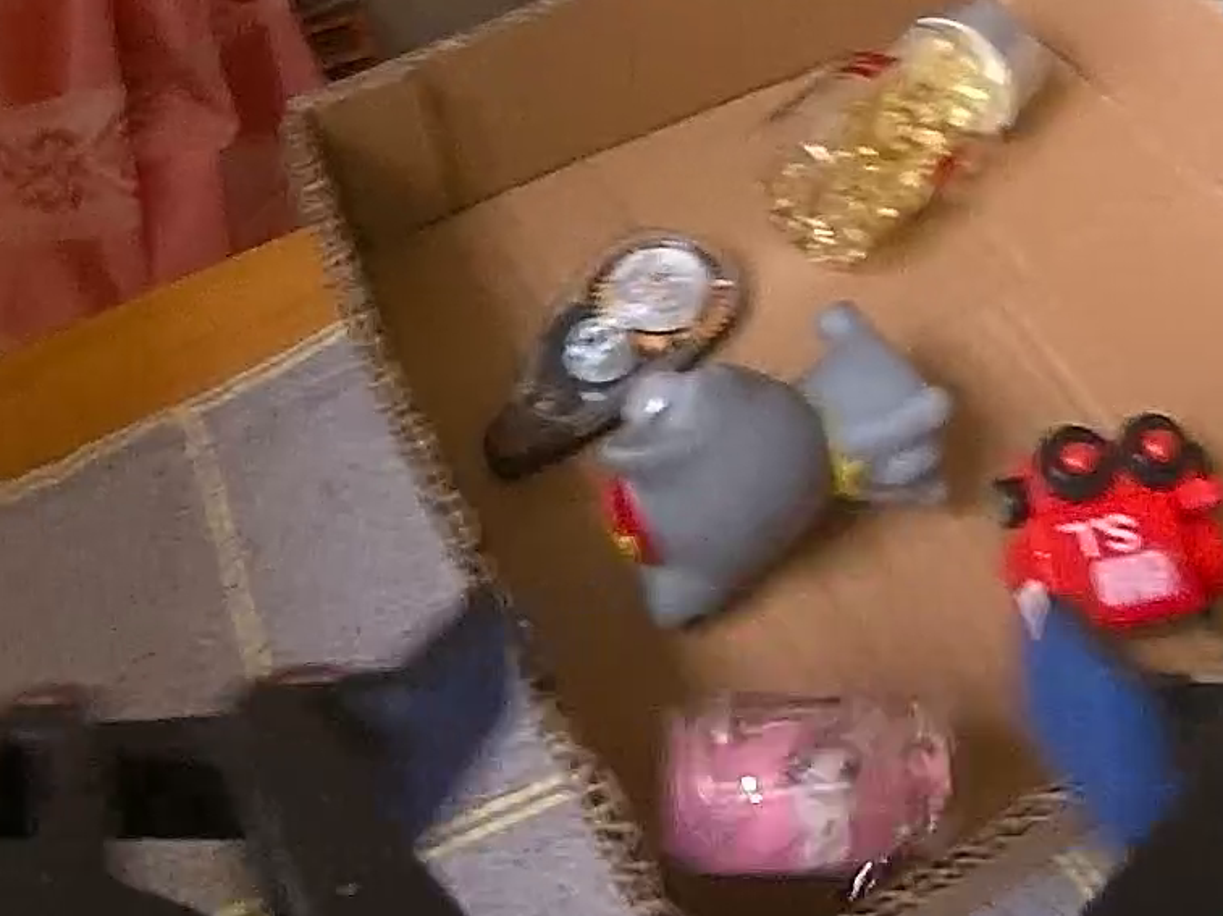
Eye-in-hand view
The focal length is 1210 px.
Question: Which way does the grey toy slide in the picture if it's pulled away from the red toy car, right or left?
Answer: Left

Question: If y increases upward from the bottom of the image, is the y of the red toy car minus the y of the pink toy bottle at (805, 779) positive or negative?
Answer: Positive

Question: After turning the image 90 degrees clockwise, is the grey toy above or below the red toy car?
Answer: Above

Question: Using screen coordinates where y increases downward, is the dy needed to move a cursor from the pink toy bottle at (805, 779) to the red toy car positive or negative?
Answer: Negative

